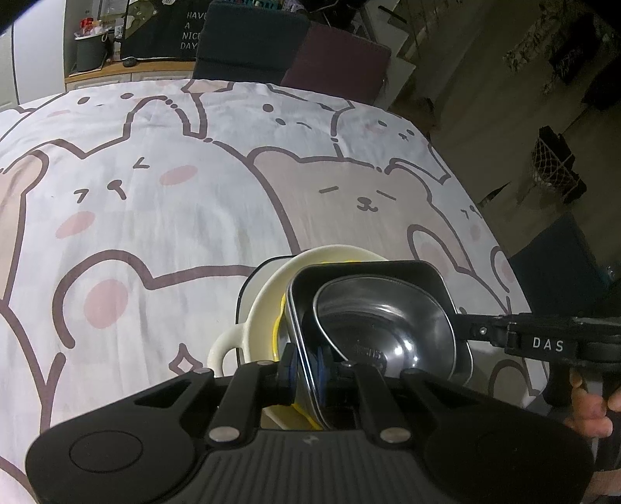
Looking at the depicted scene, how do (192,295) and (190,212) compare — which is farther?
(190,212)

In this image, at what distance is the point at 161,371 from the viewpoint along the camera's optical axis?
0.211 meters

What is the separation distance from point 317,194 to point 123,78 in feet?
6.771

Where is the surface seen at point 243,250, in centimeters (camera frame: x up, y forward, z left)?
(3.4, 29.4, 6.7)

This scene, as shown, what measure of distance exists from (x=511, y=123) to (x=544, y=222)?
91.4 cm

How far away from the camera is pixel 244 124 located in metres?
0.402

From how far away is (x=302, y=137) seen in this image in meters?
0.435

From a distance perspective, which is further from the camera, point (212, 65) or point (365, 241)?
point (212, 65)

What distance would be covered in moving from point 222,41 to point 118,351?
1.158 metres

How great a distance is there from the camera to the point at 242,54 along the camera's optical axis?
34.08 inches

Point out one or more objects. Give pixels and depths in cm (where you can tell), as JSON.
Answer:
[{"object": "bear-print tablecloth", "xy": [155, 217], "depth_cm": 27.4}, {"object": "cream two-handled bowl", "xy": [268, 306], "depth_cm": 20.6}, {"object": "black square dish", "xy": [369, 271]}, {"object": "dark-rimmed plate", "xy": [248, 287]}, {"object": "steel bowl", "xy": [388, 322], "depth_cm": 18.6}]

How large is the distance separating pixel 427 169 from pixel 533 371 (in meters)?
0.455

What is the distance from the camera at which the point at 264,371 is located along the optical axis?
10.2 cm

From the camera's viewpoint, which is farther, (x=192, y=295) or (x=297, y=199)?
(x=297, y=199)

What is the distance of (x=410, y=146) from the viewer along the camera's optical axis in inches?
22.70

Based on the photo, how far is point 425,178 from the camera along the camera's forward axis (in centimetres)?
52.2

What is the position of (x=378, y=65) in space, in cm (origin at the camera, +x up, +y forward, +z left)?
(163.6, 167.3, -52.5)

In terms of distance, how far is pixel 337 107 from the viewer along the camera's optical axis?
1.777 ft
